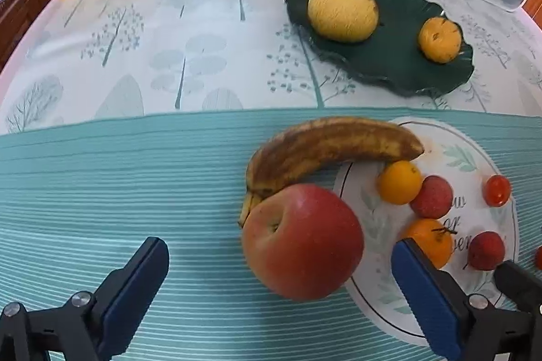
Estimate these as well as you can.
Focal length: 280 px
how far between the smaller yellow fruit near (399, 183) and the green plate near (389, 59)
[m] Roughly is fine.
0.16 metres
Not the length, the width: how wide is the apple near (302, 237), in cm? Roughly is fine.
6 centimetres
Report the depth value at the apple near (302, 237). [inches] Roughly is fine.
5 inches
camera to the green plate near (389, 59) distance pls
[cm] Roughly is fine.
28 centimetres
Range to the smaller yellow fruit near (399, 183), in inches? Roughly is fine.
7 inches
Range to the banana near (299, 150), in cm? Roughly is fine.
19 centimetres
